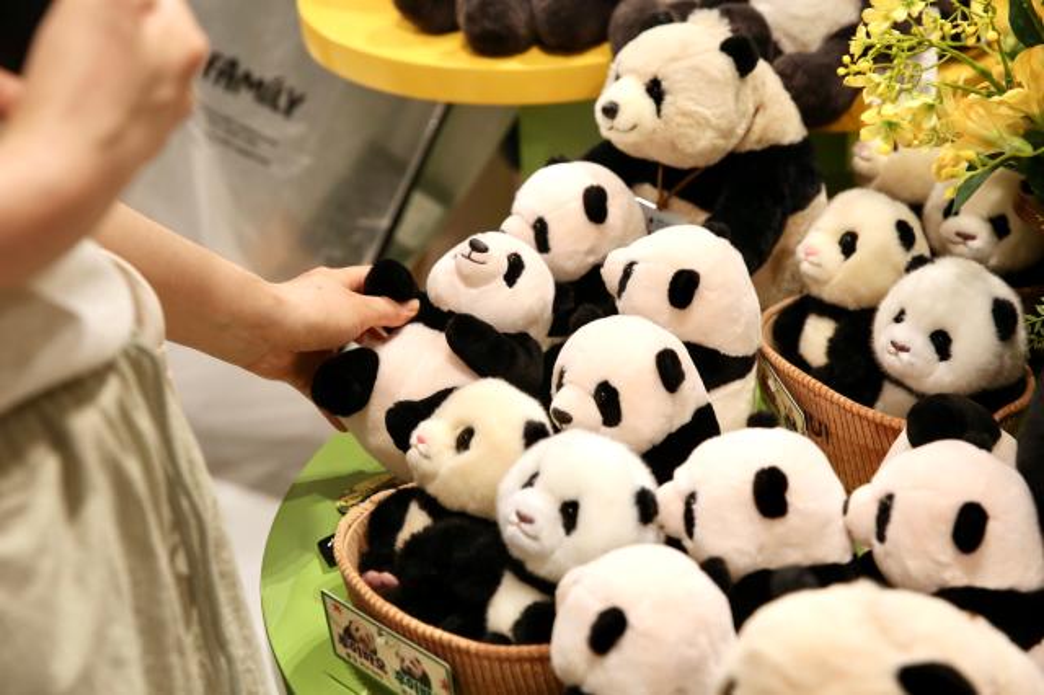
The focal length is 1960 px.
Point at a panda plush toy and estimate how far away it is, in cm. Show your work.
Position in the image: (713, 141)
Endpoints: (638, 36), (795, 287)
Span in pixels = √((795 − 638)² + (287 − 36)²) = 296 px
True span ≈ 29.0 cm
Depth = focal length × true span / span in pixels = 1960 × 29.0 / 296 = 192.0 cm
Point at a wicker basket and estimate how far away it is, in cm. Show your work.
Position in the image: (850, 418)
Endpoints: (762, 356), (1013, 431)
Span in pixels = √((1013 − 762)² + (431 − 356)²) = 262 px
True span ≈ 23.3 cm
Depth = focal length × true span / span in pixels = 1960 × 23.3 / 262 = 174.3 cm
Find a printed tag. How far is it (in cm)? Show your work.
Position in the image: (782, 398)
Endpoints: (757, 361), (801, 433)
Span in pixels = √((801 − 757)² + (433 − 361)²) = 84 px
True span ≈ 7.7 cm
Depth = focal length × true span / span in pixels = 1960 × 7.7 / 84 = 179.7 cm
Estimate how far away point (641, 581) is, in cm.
142.9
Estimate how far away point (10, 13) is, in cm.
118.4
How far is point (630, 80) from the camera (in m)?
1.886
